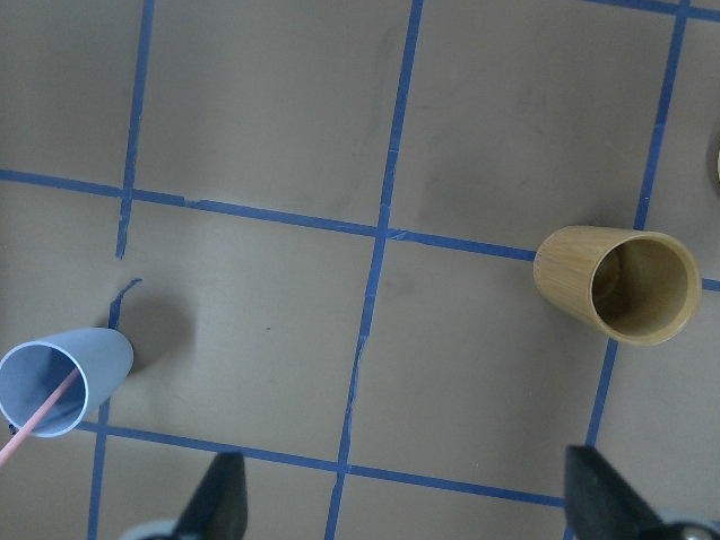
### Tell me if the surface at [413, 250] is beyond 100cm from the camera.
no

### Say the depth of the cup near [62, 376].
roughly 49.4cm

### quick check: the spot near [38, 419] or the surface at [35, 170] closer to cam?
the spot near [38, 419]

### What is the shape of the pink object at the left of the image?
Long, thin and straight

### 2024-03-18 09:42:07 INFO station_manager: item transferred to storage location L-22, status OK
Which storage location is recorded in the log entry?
The recorded storage location is L-22.

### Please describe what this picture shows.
The picture shows a grey surface marked with a grid of blue lines, on which a light blue cup holding a pink stick and a tan cup lie on their sides, with parts of a gripper visible at the bottom edge.

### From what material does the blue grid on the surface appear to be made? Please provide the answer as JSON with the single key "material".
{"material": "adhesive tape"}

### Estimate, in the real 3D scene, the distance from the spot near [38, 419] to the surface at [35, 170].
roughly 23.5cm

